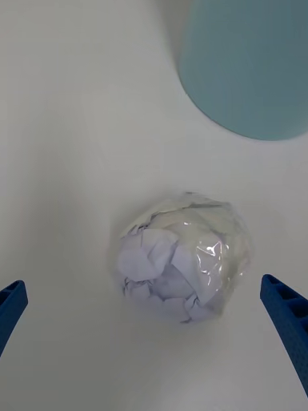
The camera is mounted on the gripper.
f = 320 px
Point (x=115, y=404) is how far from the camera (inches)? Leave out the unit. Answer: 7
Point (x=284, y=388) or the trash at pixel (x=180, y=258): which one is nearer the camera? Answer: trash at pixel (x=180, y=258)
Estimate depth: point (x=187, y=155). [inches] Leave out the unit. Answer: 10
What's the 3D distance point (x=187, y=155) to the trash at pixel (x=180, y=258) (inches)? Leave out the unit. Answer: 5
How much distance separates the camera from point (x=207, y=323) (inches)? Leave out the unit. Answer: 8
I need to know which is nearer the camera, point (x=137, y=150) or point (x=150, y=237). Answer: point (x=150, y=237)
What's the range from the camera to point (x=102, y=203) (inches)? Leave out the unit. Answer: 9
